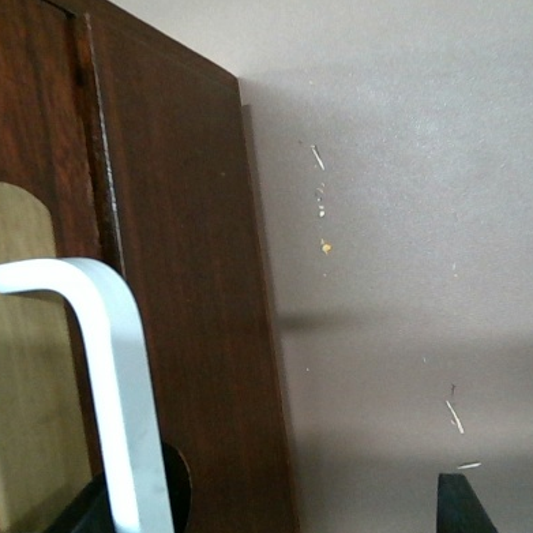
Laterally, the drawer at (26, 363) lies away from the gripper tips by 2.5 inches to the left.
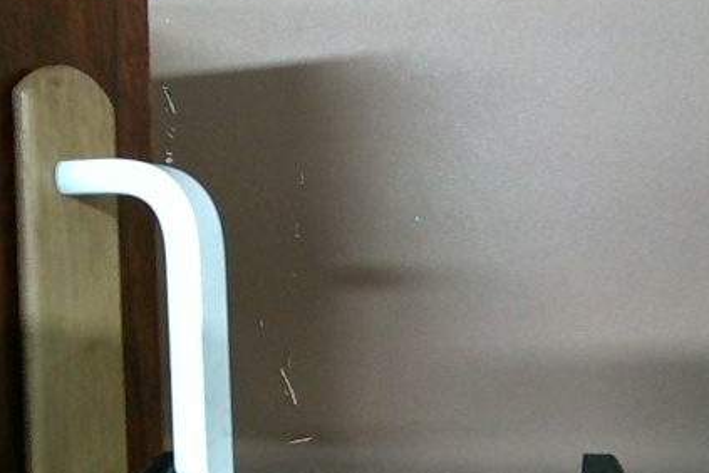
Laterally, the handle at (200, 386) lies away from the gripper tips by 1.5 inches to the left.
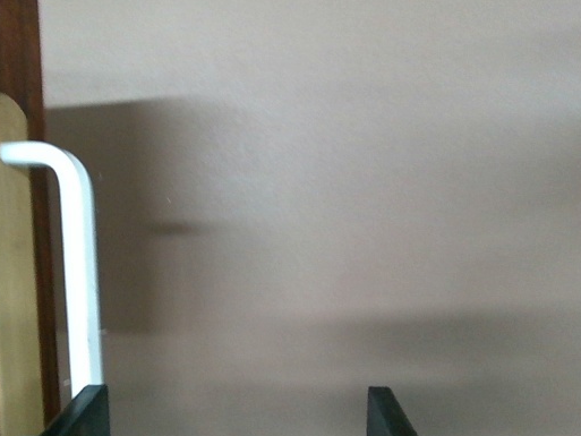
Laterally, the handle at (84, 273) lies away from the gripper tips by 2.5 inches to the left.
